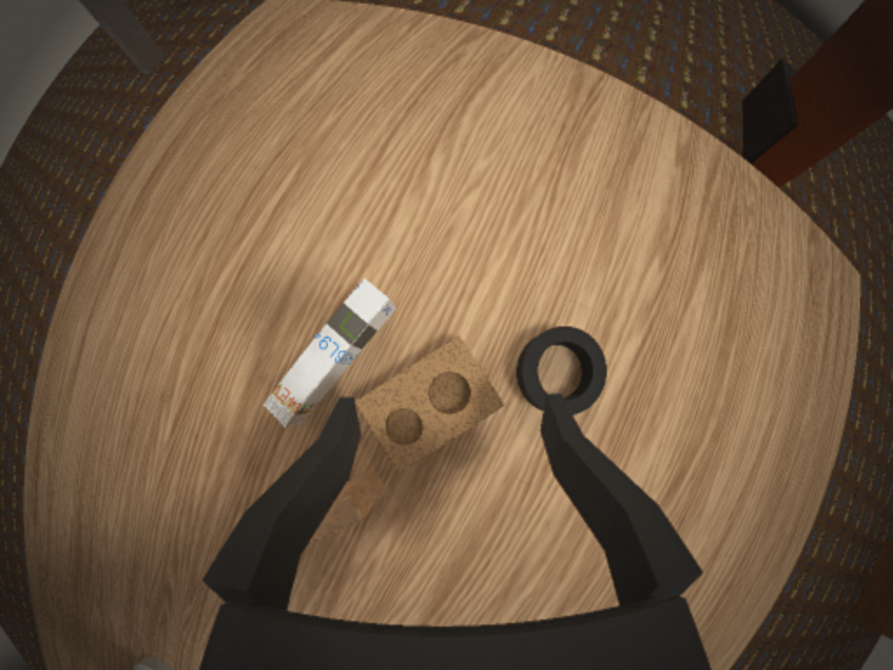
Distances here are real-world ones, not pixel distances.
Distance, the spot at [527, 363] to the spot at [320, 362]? 4.3 in.
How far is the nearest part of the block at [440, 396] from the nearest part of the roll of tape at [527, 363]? 0.5 in.
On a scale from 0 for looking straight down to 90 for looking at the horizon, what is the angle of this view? 8 deg.
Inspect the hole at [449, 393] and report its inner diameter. 0.9 in.
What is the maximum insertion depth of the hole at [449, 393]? 0.4 in.
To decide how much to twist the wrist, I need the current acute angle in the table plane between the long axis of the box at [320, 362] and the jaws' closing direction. 50 deg.
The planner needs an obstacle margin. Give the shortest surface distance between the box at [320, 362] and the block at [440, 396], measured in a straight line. 0.8 in.
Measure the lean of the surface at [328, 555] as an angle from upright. 90 deg.
